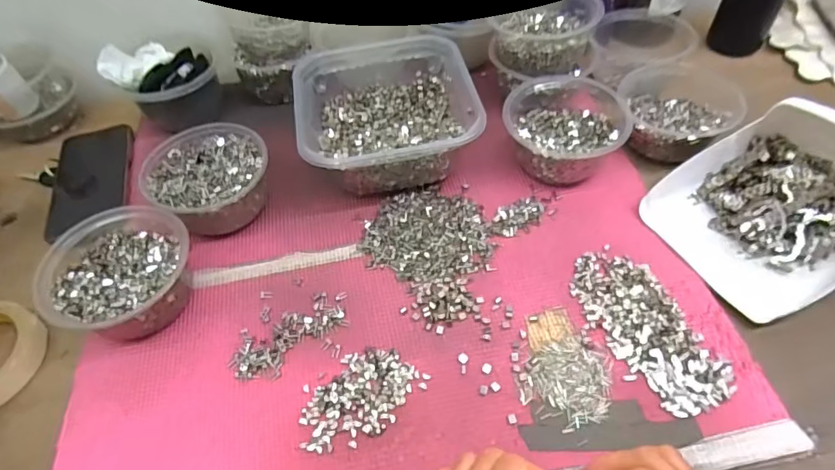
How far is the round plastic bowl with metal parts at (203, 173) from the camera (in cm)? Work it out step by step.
Opposite edges: (138, 179), (266, 179)
True size ≈ 12.5 cm
Size in the image = 266 − 138 = 128 px
Focal length ≈ 500 px
Depth = focal length × true size / size in the image = 500 × 12.5 / 128 = 48.8 cm
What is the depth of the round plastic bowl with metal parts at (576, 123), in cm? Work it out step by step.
Opposite edges: (502, 121), (633, 121)
True size ≈ 13.1 cm
Size in the image = 633 − 502 = 131 px
Depth = focal length × true size / size in the image = 500 × 13.1 / 131 = 50.0 cm
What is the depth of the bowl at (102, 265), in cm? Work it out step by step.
Opposite edges: (34, 277), (192, 277)
True size ≈ 13.3 cm
Size in the image = 192 − 34 = 158 px
Depth = focal length × true size / size in the image = 500 × 13.3 / 158 = 42.1 cm
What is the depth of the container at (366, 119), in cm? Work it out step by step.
Opposite edges: (293, 114), (486, 114)
True size ≈ 19.9 cm
Size in the image = 486 − 293 = 193 px
Depth = focal length × true size / size in the image = 500 × 19.9 / 193 = 51.6 cm
